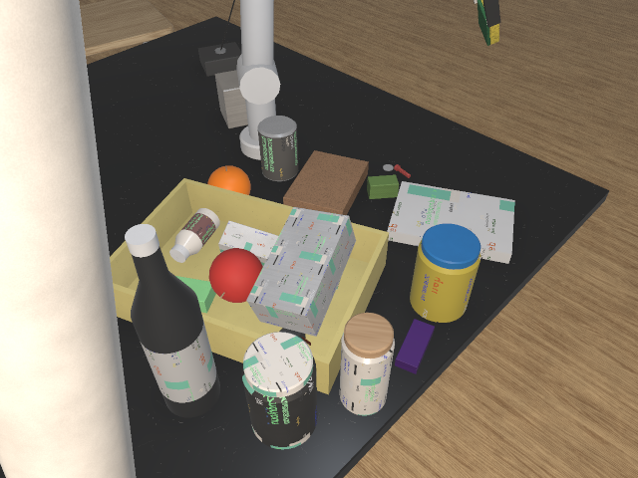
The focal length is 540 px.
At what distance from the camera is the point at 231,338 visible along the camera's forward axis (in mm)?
731

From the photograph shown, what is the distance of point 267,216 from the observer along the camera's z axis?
0.923 meters

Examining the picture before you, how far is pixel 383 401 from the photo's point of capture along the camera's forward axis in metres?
0.701

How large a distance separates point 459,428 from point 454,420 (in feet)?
0.075

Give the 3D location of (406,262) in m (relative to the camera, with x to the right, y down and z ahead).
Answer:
(0.147, 0.040, 0.906)

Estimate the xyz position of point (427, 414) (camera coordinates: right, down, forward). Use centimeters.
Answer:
(27.5, 44.8, 137.2)

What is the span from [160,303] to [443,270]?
37.8 cm

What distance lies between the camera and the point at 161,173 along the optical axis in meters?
1.088

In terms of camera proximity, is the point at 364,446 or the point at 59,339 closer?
the point at 59,339

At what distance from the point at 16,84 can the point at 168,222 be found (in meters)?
0.761

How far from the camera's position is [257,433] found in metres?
0.670

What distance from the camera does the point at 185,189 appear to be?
0.954 meters

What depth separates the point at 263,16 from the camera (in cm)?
93.1

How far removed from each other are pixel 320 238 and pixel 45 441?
501 mm

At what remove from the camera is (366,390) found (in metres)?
0.659
